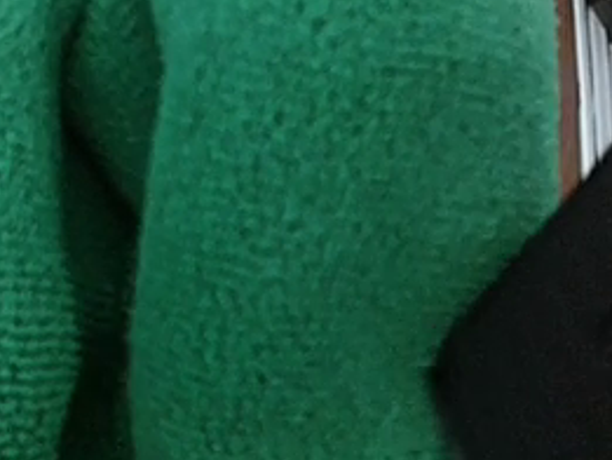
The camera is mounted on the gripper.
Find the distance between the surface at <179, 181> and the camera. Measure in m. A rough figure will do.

roughly 0.06 m

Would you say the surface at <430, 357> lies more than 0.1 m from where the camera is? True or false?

false

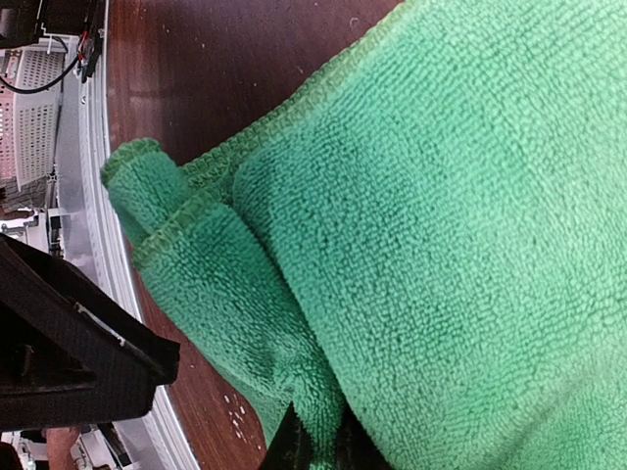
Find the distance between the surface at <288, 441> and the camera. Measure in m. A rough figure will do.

roughly 0.07 m

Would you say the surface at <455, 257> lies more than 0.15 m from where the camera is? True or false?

false

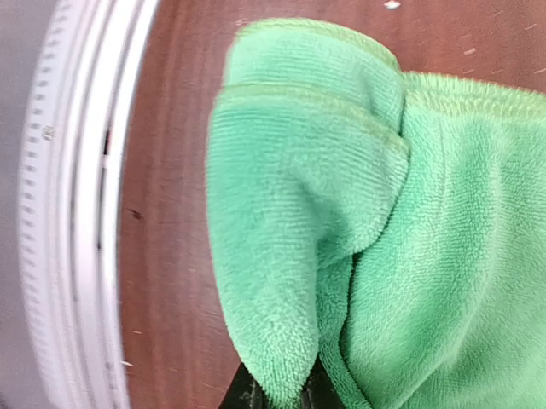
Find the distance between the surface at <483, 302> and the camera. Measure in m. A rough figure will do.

roughly 0.08 m

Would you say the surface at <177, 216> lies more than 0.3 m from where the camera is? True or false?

false

